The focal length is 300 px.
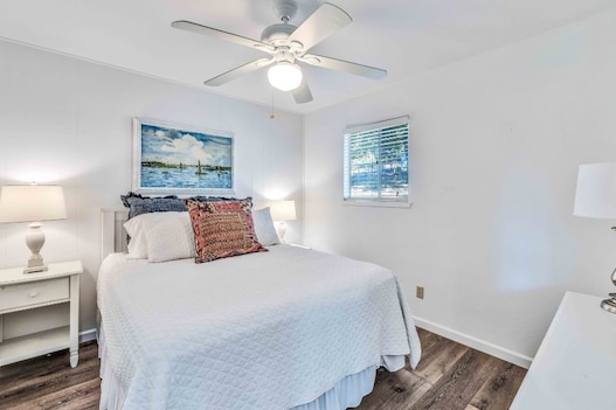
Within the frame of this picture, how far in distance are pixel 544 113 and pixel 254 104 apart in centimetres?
286

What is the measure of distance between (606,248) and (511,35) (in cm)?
154

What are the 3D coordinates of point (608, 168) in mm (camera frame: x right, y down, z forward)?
(1311, -157, 1232)

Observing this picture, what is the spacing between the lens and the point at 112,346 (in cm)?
143

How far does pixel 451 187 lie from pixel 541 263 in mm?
858

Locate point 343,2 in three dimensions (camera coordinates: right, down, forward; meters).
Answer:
(0.21, -1.18, 1.76)

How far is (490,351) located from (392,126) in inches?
85.4

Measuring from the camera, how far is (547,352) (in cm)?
97

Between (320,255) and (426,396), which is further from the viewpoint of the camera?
(320,255)

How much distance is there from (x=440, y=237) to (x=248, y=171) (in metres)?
2.24

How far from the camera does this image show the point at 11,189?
2097mm

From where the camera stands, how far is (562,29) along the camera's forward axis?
190 cm

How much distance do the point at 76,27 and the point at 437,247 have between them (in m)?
3.19

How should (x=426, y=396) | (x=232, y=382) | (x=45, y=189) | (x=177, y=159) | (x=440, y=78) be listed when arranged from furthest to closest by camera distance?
(x=177, y=159), (x=440, y=78), (x=45, y=189), (x=426, y=396), (x=232, y=382)

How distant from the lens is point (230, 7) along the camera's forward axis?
6.04ft

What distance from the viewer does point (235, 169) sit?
349 centimetres

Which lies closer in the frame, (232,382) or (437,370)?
(232,382)

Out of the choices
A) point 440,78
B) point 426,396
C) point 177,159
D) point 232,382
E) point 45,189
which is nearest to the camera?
point 232,382

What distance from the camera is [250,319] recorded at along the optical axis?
1294mm

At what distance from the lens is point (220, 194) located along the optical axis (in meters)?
3.39

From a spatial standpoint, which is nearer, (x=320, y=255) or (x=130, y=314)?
(x=130, y=314)

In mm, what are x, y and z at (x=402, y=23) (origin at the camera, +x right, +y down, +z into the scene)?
(629, -1192, 1958)

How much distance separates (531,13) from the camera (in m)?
1.79
